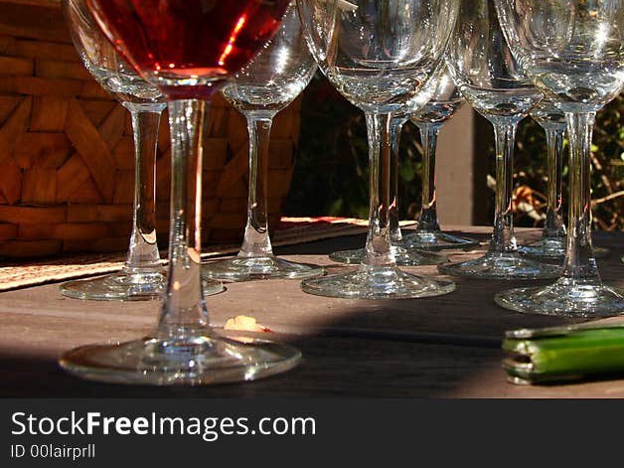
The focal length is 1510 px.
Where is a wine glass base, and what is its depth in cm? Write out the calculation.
Location: (180, 360)
Edge pixels: (59, 362), (299, 358)
Apparent size = sqrt((299 - 59)^2 + (362 - 358)^2) = 240 px
Physical size ≈ 7.1 cm
Distance = focal length * physical size / apparent size = 1510 * 7.1 / 240 = 44.7 cm
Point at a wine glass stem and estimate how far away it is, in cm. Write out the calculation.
Location: (185, 224)
Edge pixels: (181, 337), (187, 98)
Apparent size = sqrt((187 - 181)^2 + (337 - 98)^2) = 239 px
Physical size ≈ 7.2 cm
Distance = focal length * physical size / apparent size = 1510 * 7.2 / 239 = 45.5 cm
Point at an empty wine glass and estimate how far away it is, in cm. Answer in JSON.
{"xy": [591, 34], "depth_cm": 56.9}
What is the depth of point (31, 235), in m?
0.74
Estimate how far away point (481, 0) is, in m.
0.73
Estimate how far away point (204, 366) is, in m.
0.44
